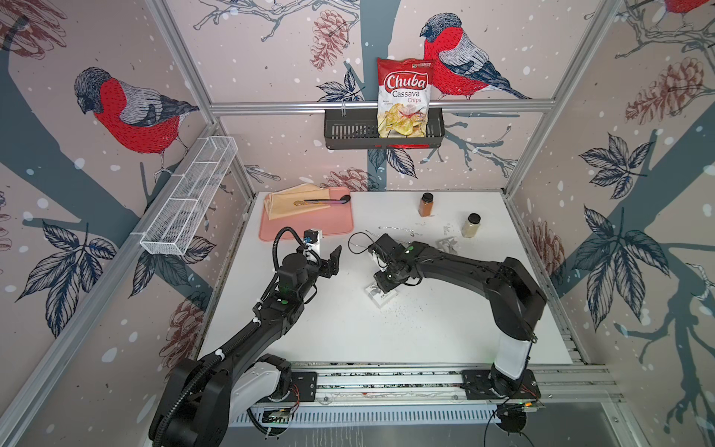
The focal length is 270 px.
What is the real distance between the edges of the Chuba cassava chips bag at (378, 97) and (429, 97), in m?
0.16
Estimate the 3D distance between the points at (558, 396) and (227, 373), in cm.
83.4
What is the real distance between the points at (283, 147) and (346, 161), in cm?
25.7
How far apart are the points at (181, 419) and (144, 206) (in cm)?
53.1
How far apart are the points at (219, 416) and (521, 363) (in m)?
0.59
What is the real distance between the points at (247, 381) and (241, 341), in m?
0.12
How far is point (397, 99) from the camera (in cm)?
86.2
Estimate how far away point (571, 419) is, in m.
0.71
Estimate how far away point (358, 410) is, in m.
0.71
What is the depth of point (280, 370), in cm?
64.0
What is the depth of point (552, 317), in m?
0.87
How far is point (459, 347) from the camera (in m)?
0.82
